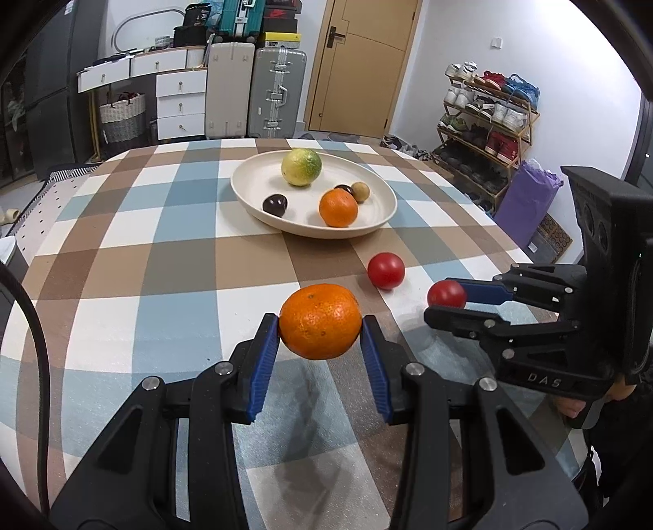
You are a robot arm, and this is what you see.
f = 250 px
<question>Would tapping the purple bag located at x=522, y=197 from the right move it closer to the middle of the image?
a) yes b) no</question>
<answer>a)</answer>
<question>Which way should the camera pan to push the purple bag located at x=522, y=197 out of the frame as quickly as possible: right or left?
a) left b) right</question>
<answer>a)</answer>
